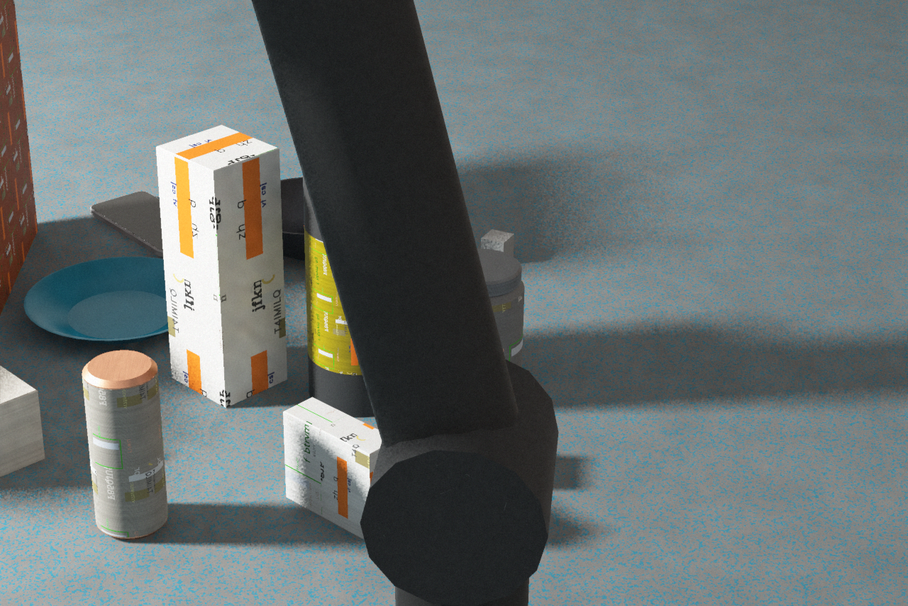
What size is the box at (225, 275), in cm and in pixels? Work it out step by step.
Physical span ≈ 22.8 cm
Edges: (216, 127), (234, 403)
Span in the image = √((234 − 216)² + (403 − 127)²) = 277 px
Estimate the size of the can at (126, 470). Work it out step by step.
Physical span ≈ 14.1 cm
Edges: (118, 350), (132, 539)
Span in the image = √((132 − 118)² + (539 − 350)²) = 190 px
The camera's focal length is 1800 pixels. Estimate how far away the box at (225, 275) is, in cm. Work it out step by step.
Distance from the camera = focal length × physical span ÷ span in the image = 1800 × 22.8 ÷ 277 = 148.2 cm
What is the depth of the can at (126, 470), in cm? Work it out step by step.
Distance from the camera = focal length × physical span ÷ span in the image = 1800 × 14.1 ÷ 190 = 133.6 cm
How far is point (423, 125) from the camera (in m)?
0.94
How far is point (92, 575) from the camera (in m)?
1.28
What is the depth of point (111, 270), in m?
1.69
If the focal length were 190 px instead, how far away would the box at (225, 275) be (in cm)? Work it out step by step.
Distance from the camera = focal length × physical span ÷ span in the image = 190 × 22.8 ÷ 277 = 15.6 cm
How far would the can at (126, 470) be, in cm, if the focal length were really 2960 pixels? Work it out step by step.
Distance from the camera = focal length × physical span ÷ span in the image = 2960 × 14.1 ÷ 190 = 219.7 cm
